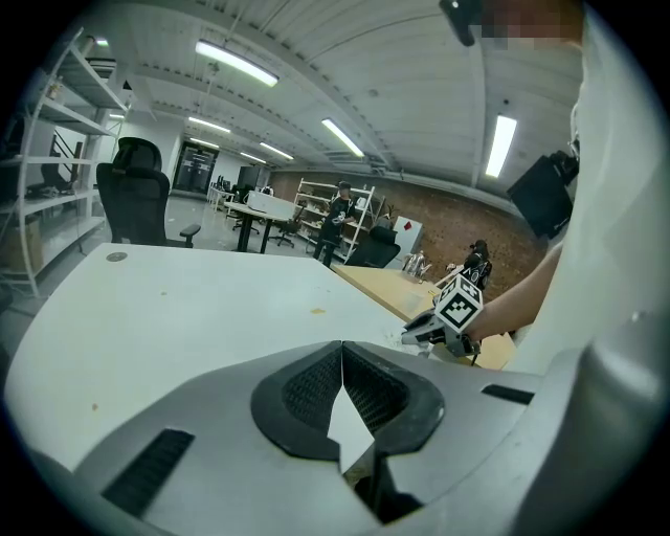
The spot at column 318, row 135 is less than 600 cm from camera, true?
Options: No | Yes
Yes
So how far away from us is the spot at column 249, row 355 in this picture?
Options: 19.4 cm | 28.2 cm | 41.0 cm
19.4 cm
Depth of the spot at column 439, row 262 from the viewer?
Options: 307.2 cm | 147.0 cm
307.2 cm
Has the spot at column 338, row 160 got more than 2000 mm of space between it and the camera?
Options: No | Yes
Yes
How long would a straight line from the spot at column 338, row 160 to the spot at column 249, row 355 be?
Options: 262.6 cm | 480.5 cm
480.5 cm
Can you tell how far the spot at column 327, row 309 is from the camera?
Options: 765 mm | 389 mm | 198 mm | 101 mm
389 mm
